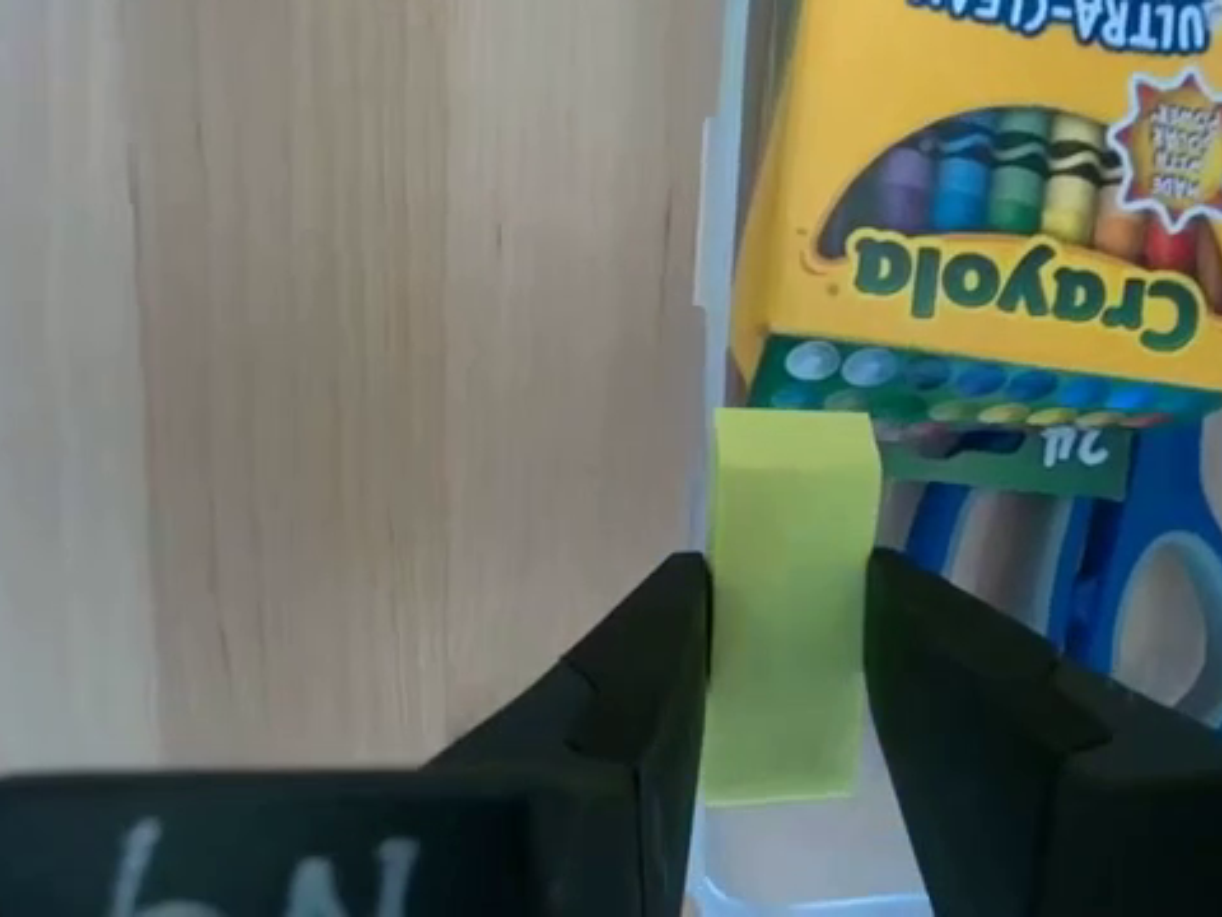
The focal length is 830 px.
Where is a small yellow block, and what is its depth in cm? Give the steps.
Position in the image: (787, 546)
Edges: (781, 801), (799, 415)
Size in the image = sqrt((799 - 781)^2 + (801 - 415)^2) = 386 px
Physical size: about 5.2 cm
Depth = focal length * physical size / size in the image = 830 * 5.2 / 386 = 11.2 cm
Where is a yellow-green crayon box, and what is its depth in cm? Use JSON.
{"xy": [1011, 205], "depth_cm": 12.0}
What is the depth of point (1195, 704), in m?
0.172
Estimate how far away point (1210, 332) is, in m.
0.127
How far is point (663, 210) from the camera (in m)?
0.142
